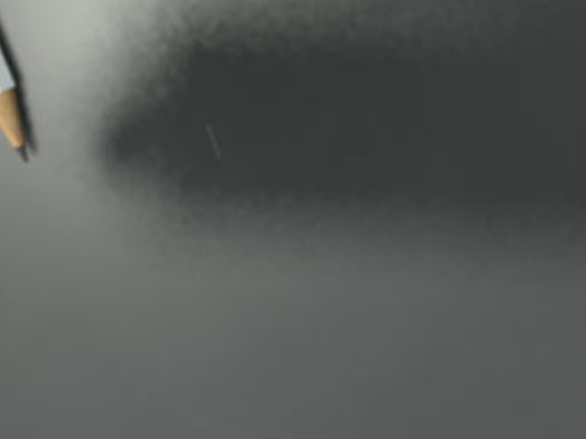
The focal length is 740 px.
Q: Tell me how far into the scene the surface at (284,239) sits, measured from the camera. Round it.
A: approximately 7 inches
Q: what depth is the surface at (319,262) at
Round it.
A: approximately 7 inches
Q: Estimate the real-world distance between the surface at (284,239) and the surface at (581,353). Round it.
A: approximately 3 inches
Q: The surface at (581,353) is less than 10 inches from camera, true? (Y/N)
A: Y
